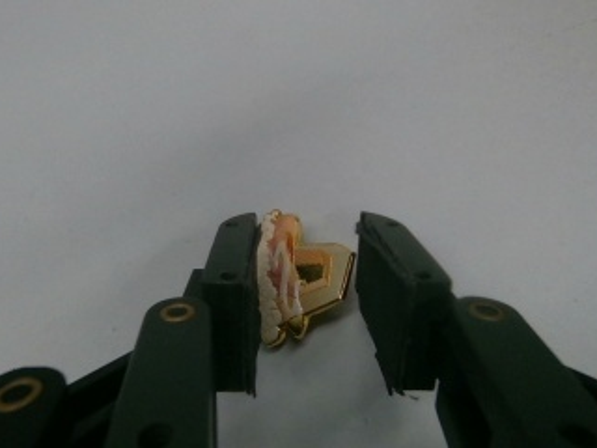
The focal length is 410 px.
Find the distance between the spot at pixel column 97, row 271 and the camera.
123 millimetres
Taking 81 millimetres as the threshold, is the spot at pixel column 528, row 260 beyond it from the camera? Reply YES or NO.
YES
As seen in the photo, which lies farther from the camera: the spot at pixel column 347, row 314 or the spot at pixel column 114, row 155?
The spot at pixel column 114, row 155
